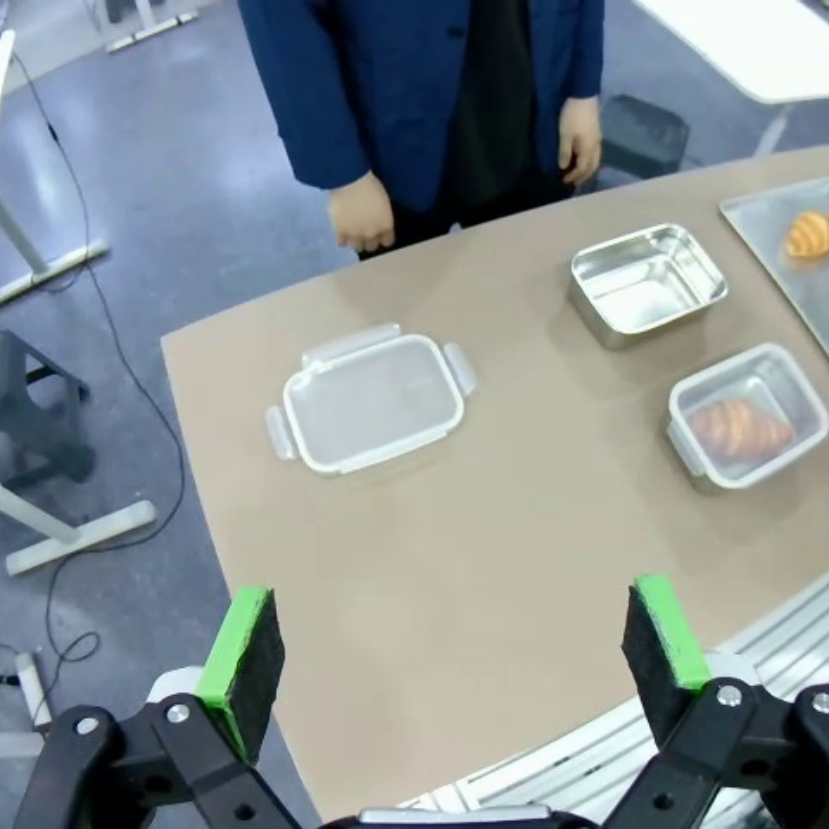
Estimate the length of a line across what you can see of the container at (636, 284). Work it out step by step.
Actual size ≈ 12.6 cm
Edge pixels: (622, 236), (665, 325)
Size in the image = √((665 - 622)² + (325 - 236)²) = 99 px
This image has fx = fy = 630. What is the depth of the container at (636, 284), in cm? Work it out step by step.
Depth = focal length × actual size / size in the image = 630 × 12.6 / 99 = 80.2 cm
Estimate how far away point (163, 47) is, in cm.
243.4
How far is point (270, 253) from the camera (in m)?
1.890
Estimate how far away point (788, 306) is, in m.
0.786
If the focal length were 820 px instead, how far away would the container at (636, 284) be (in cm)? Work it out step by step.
Depth = focal length × actual size / size in the image = 820 × 12.6 / 99 = 104.4 cm
